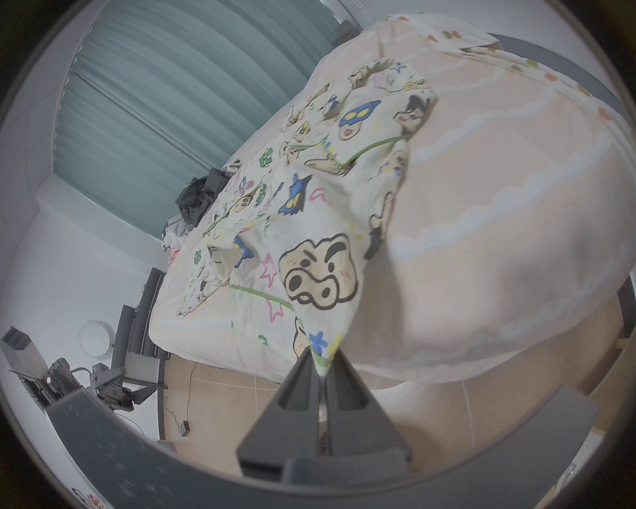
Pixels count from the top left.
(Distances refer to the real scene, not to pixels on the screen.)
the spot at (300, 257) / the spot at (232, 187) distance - 48 centimetres.
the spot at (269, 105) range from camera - 116 centimetres.
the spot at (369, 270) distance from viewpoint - 12 centimetres.
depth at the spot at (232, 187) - 46 centimetres.
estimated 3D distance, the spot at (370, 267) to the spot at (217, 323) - 23 centimetres.
